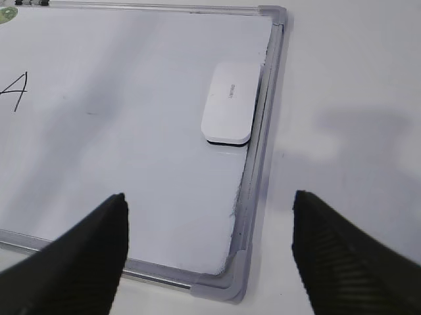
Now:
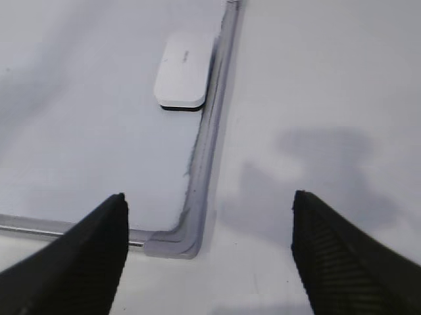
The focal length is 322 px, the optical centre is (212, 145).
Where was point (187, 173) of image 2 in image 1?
[232, 214]
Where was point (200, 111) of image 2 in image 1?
[245, 147]
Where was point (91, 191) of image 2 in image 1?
[142, 227]
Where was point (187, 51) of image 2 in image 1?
[234, 84]
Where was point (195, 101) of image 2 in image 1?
[241, 139]
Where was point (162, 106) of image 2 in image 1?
[208, 141]
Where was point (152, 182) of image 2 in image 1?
[199, 222]
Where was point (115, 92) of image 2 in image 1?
[163, 125]
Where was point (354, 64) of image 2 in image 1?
[409, 96]
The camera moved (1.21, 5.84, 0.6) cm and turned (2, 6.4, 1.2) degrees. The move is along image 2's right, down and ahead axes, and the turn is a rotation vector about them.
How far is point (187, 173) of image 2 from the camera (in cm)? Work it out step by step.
Same point in image 1: (232, 214)
Lens distortion: small
Without the rotation = (232, 214) rotated by (-2, -6.4, -1.2) degrees = (198, 226)
Shift in y = 226 - 173 = 53 px
Pixels from centre = 226 - 145 = 81 px
Depth = (focal length * move down - pixels from centre * move ahead) / shift = (322 * 5.84 - 81 * 0.6) / 53 = (1880.48 - 48.6) / 53 = 1831.88 / 53 = 34.6 cm
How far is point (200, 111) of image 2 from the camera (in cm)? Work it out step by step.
Same point in image 1: (245, 147)
Lens distortion: small
Without the rotation = (245, 147) rotated by (-2, -6.4, -1.2) degrees = (209, 158)
Shift in y = 158 - 111 = 47 px
Pixels from centre = 158 - 145 = 13 px
Depth = (focal length * move down - pixels from centre * move ahead) / shift = (322 * 5.84 - 13 * 0.6) / 47 = (1880.48 - 7.8) / 47 = 1872.68 / 47 = 39.8 cm
